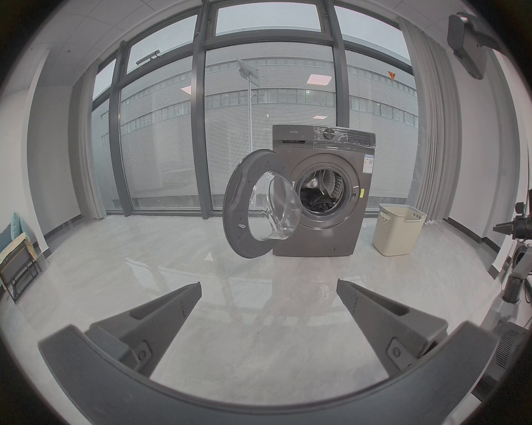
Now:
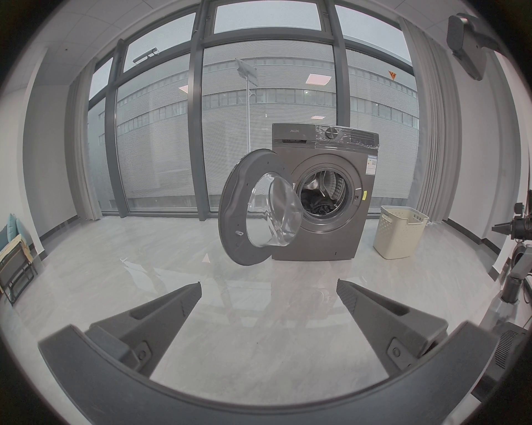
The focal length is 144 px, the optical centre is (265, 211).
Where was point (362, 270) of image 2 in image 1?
[360, 266]
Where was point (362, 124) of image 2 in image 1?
[363, 123]
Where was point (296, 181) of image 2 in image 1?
[295, 179]
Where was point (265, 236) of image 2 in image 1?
[266, 231]
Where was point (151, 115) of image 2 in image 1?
[154, 115]
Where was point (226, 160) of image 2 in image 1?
[228, 160]
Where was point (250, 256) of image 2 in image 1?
[252, 249]
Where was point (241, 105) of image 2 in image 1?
[243, 105]
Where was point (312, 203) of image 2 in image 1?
[311, 201]
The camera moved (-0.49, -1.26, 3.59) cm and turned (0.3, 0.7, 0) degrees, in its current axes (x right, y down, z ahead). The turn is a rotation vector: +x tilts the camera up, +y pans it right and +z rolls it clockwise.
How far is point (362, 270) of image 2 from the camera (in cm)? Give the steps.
Match in image 1: (360, 266)
Lens distortion: too large to triangulate
Estimated depth: about 79.5 cm
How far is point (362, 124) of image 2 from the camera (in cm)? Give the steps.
Match in image 1: (363, 123)
Lens distortion: too large to triangulate
Estimated depth: about 115.0 cm
